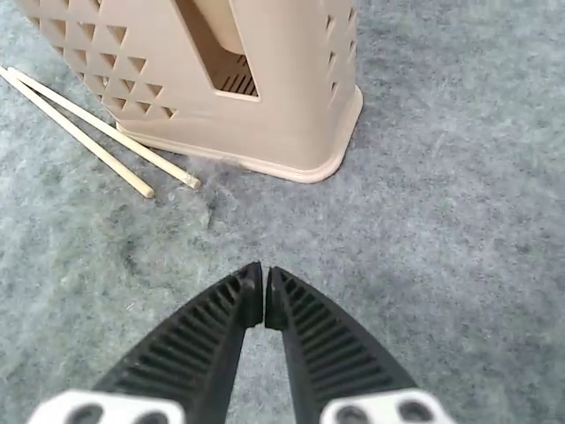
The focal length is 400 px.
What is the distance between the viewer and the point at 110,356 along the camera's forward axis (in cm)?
18.0

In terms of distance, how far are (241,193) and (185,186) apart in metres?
0.032

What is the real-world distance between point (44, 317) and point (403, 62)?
0.776 ft

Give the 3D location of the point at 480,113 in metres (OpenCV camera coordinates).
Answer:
(0.100, -0.052, 0.211)

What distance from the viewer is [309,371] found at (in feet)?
0.287

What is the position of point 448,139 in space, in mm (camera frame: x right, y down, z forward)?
(81, -38, 207)

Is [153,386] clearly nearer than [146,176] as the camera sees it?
Yes

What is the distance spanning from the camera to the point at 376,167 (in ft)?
0.674

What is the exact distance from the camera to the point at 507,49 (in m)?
0.230

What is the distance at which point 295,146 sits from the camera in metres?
0.188

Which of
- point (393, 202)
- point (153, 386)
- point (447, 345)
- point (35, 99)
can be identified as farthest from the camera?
point (35, 99)

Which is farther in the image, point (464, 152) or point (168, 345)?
point (464, 152)

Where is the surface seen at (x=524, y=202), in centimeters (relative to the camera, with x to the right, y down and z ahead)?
(10.8, -0.5, 18.5)

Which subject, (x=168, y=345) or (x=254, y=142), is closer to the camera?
(x=168, y=345)

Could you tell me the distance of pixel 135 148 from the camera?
0.235 m

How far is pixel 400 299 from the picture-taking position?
173mm

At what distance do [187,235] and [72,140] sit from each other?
0.363ft

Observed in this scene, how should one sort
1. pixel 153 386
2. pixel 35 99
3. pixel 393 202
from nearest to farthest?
pixel 153 386 < pixel 393 202 < pixel 35 99

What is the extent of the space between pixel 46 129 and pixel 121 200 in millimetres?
88

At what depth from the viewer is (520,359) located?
155 millimetres

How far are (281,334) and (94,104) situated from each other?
19.8cm

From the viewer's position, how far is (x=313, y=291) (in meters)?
0.115

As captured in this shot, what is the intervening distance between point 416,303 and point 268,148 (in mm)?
99
